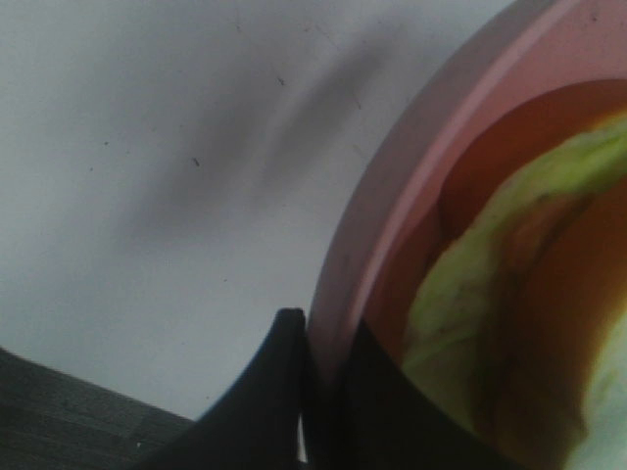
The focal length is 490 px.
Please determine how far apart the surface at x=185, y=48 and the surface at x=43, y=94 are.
5.6 cm

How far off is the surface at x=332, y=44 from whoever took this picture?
23.1 cm

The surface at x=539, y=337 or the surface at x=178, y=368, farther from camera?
the surface at x=178, y=368

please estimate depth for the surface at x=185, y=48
20.0 cm

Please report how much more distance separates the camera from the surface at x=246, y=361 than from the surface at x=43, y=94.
8.1 cm

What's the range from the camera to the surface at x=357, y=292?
8.0 cm

